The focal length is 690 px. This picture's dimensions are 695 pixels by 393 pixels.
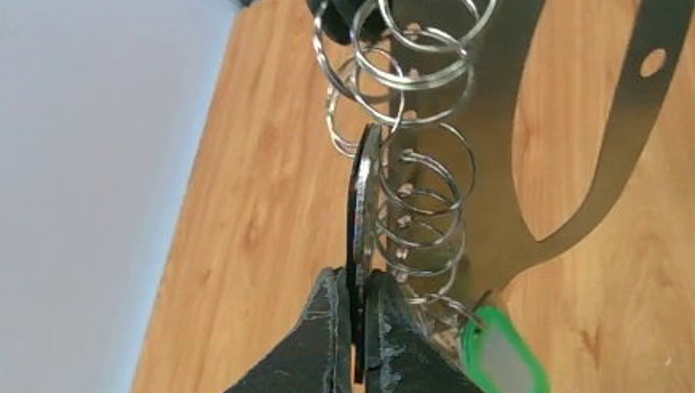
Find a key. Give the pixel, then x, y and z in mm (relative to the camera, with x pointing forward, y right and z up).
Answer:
(363,192), at (135, 3, 1)

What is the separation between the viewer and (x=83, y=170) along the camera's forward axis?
29.89 inches

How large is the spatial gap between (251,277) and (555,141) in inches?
12.38

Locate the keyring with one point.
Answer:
(507, 369)

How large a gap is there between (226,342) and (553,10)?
400mm

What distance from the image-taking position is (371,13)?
128mm

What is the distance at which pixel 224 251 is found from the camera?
70.2cm

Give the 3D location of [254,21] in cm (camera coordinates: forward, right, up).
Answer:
(89.4, -11.9, 22.5)

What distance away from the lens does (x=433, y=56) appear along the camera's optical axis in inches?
5.38

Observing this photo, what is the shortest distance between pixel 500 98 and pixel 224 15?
865 millimetres

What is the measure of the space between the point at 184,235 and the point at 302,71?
8.86 inches

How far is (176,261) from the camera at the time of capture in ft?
2.498

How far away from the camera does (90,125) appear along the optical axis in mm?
778

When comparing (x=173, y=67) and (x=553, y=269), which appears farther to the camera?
(x=173, y=67)

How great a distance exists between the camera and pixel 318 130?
0.678 meters

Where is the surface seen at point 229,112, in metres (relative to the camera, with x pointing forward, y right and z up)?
(0.830, -0.141, 0.100)

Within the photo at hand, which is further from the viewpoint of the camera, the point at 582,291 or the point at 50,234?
the point at 50,234

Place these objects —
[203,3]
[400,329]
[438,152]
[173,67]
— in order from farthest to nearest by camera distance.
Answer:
[203,3] → [173,67] → [438,152] → [400,329]

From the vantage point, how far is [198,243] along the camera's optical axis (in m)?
0.744
